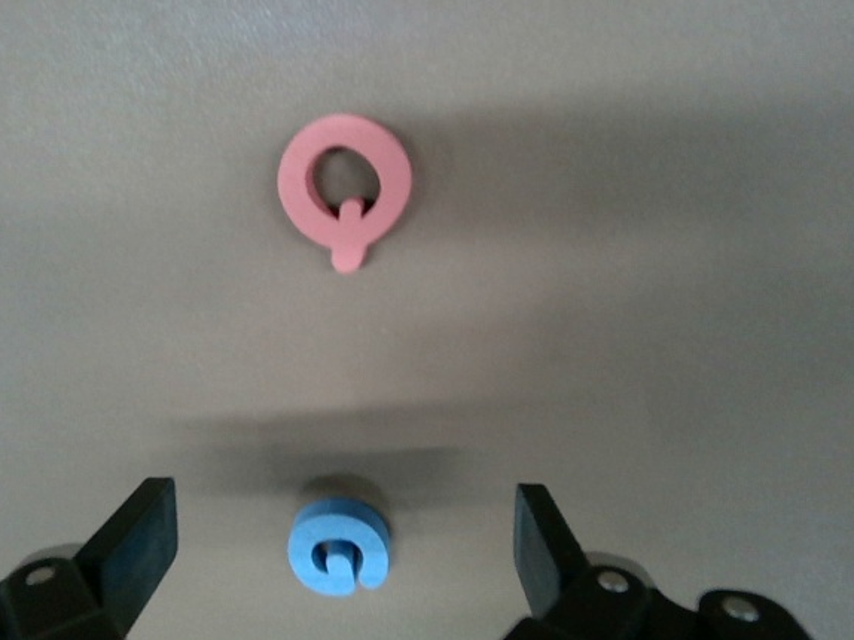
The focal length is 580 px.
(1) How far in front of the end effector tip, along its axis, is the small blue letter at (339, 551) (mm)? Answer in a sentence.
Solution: Counting only the direction the gripper points, the small blue letter at (339, 551) is ahead of the jaw tips by 15 millimeters.
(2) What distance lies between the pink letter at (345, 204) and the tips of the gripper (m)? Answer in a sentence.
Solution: The Euclidean distance from the gripper fingertips to the pink letter at (345, 204) is 0.086 meters.
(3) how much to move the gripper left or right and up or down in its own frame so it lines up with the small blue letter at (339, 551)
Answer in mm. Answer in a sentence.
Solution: Aligning the claw with the small blue letter at (339, 551) in the gripper frame takes 3 millimeters to the left and 21 millimeters down.
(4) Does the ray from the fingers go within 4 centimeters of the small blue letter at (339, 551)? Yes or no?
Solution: Yes.
